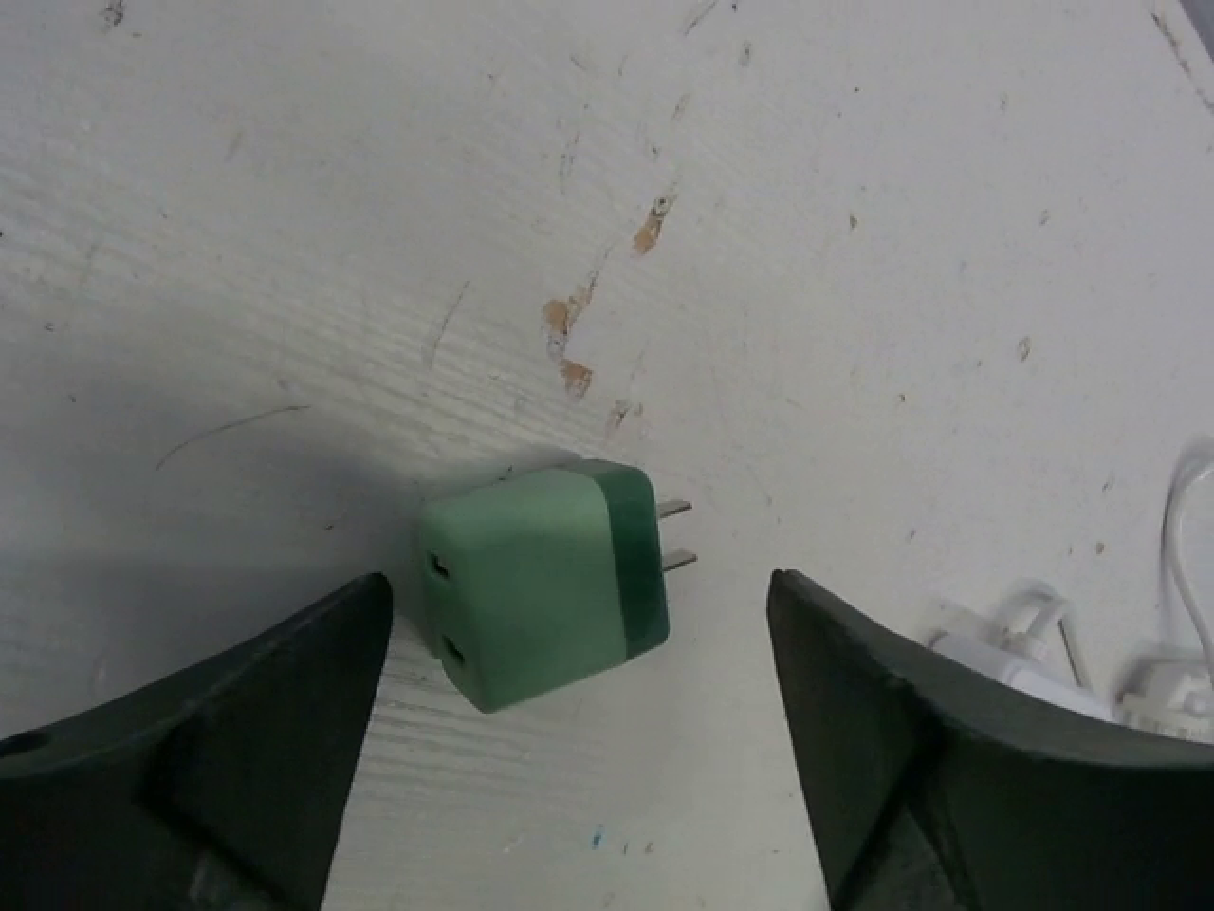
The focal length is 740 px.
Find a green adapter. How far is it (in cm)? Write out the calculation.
Position in the image: (545, 564)
Edges: (428, 617), (658, 547)
Size in pixels = √((658 - 428)² + (617 - 547)²) = 240 px
True size ≈ 4.9 cm
Depth = focal length · true size / size in pixels = 740 · 4.9 / 240 = 15.1 cm
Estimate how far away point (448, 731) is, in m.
0.164
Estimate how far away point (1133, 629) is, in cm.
33.5
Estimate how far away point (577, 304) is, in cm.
16.9
